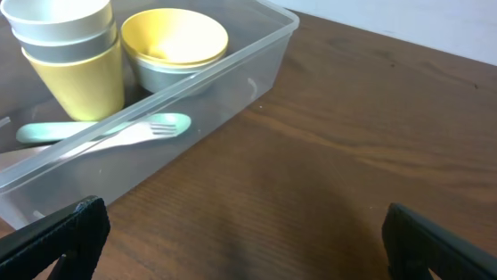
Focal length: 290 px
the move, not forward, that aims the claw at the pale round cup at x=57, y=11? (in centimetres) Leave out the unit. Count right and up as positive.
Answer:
(-14.9, 5.4)
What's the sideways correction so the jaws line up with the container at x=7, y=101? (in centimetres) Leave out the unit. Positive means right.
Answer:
-23.5
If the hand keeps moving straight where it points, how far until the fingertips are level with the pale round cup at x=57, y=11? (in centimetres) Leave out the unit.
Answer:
17.2
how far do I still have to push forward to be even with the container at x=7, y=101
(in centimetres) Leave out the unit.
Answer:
19.3
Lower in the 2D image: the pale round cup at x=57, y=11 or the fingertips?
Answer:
the fingertips
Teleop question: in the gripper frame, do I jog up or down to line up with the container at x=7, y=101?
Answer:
down
